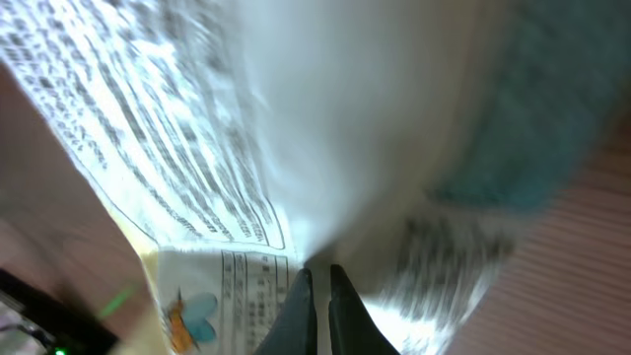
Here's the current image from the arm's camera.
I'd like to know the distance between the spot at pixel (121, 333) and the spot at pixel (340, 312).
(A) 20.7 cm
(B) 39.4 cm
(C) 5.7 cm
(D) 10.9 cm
B
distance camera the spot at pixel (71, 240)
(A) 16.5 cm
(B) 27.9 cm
B
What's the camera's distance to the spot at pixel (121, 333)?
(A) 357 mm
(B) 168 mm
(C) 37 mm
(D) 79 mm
A
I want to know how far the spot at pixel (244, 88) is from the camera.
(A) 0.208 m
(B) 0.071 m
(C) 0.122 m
C
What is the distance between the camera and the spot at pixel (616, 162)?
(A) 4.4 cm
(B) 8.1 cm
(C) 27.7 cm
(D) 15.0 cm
B
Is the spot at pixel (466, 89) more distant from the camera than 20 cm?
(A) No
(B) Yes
A
